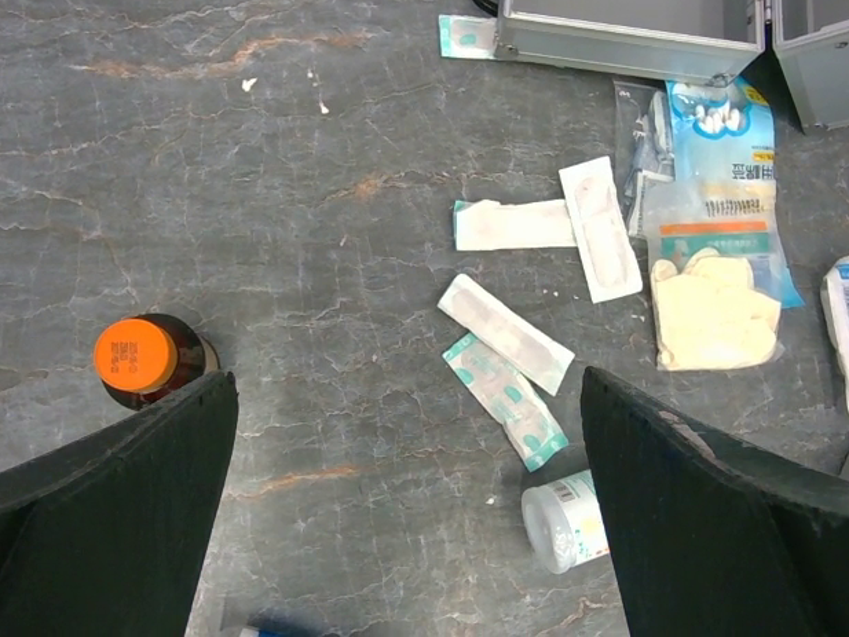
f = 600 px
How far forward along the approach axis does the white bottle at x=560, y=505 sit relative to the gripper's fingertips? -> 37 millimeters
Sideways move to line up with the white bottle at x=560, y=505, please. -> 79 millimeters right
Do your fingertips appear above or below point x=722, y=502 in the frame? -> above
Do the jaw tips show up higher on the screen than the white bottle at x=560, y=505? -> yes
